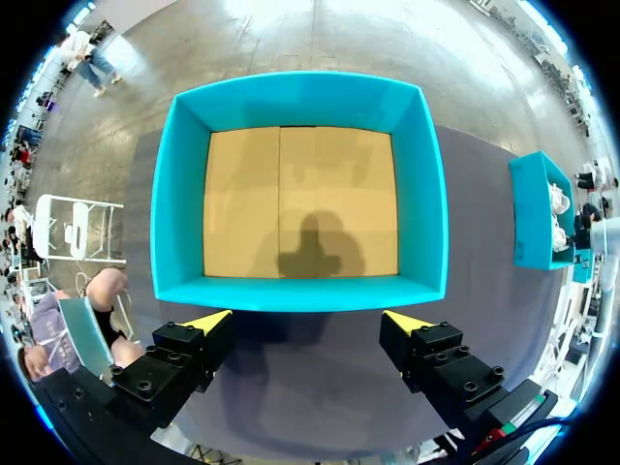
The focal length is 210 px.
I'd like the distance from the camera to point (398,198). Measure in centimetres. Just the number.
33.9

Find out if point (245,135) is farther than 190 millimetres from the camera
Yes.

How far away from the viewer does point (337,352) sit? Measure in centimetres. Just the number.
34.6

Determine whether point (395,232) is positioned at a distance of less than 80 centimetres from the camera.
Yes.

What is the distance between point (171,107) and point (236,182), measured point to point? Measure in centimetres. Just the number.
18.2

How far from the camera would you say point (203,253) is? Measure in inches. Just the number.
13.5

